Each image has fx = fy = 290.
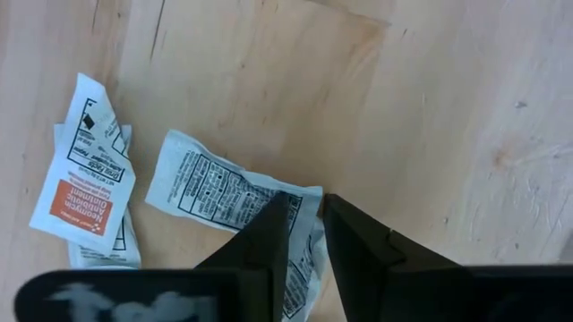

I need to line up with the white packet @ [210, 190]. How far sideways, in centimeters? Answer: left 3.7cm
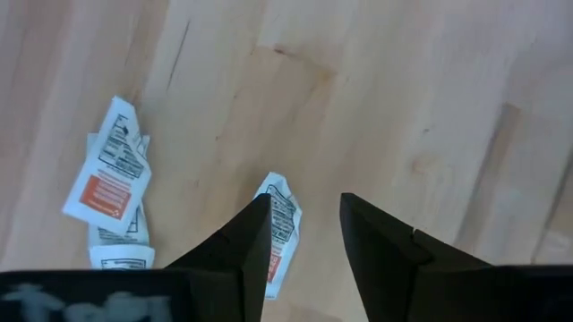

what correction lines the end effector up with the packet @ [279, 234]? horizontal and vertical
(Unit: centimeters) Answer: left 1.3cm, then down 3.2cm
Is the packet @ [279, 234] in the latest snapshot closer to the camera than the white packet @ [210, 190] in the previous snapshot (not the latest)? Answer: no
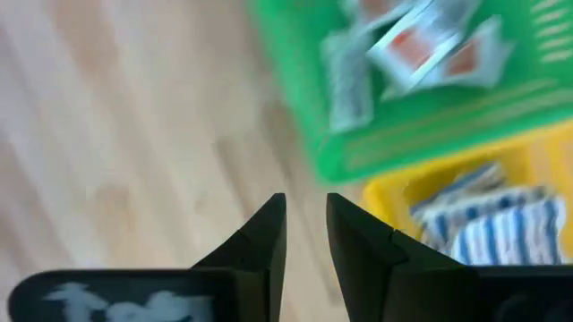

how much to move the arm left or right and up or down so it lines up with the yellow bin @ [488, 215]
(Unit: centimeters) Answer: right 10.8cm, then down 3.4cm
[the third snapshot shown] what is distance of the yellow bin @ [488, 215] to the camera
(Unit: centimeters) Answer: approx. 17.0cm
